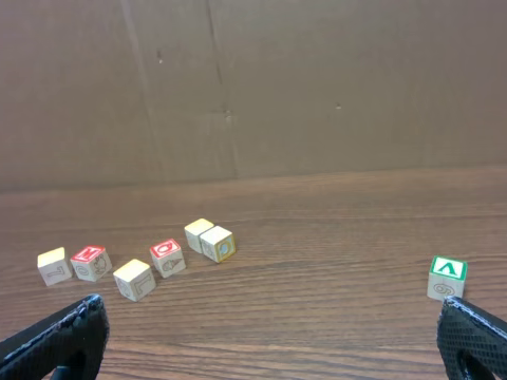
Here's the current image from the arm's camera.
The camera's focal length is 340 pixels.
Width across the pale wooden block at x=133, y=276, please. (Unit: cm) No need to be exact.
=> 4
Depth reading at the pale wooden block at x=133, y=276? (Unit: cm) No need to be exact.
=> 37
